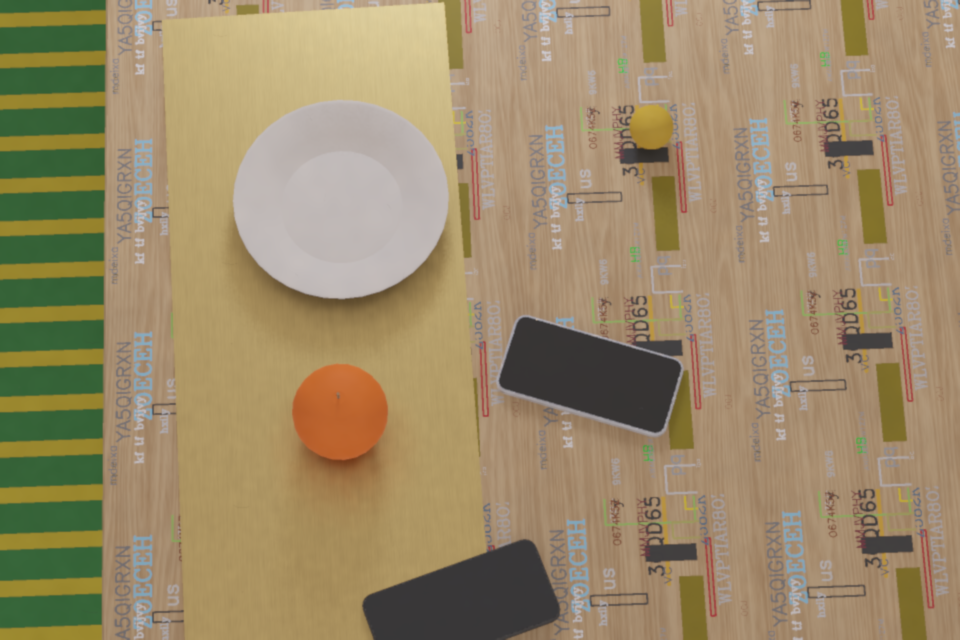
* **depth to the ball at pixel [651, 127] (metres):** 2.45
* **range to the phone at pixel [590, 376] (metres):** 2.40
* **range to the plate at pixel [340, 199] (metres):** 2.46
